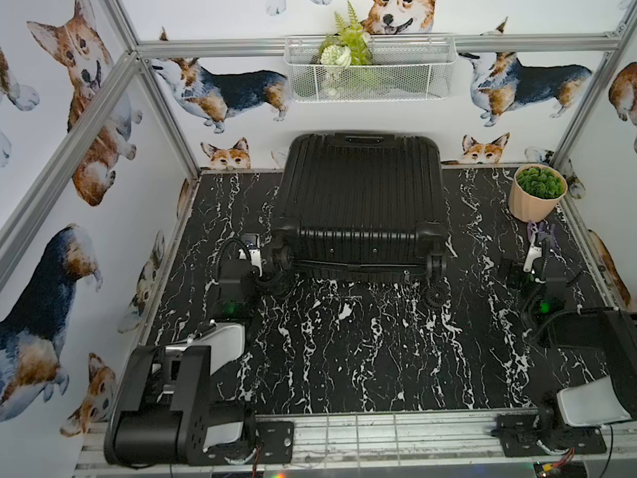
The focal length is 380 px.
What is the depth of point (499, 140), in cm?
122.3
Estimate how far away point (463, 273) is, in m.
0.999
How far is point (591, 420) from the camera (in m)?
0.588
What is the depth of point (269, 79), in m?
1.048
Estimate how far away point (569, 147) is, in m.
1.197
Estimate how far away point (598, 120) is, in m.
1.096
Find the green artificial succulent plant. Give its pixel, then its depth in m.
(540, 182), 1.047 m
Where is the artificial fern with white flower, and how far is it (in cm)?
(337, 57), 84.4 cm
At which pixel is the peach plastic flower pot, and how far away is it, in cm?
(527, 208), 103.9 cm
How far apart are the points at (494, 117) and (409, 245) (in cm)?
56.8
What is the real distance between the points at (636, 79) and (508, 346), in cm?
71.9
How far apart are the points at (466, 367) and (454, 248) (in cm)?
31.1
